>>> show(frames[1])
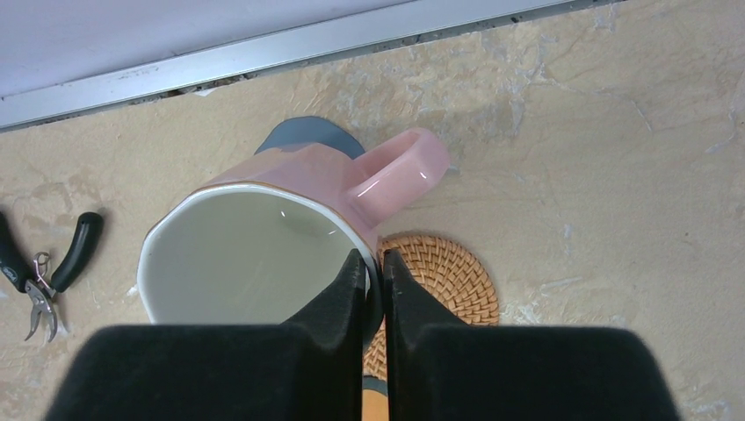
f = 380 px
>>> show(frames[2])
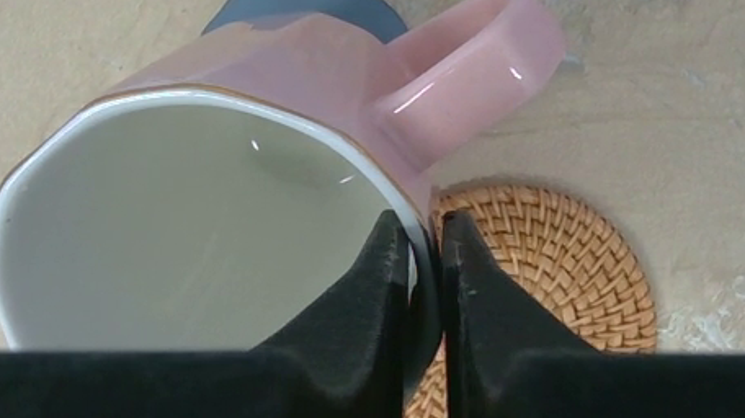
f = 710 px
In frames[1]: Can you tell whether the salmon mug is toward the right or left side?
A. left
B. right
A
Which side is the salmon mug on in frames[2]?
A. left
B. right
A
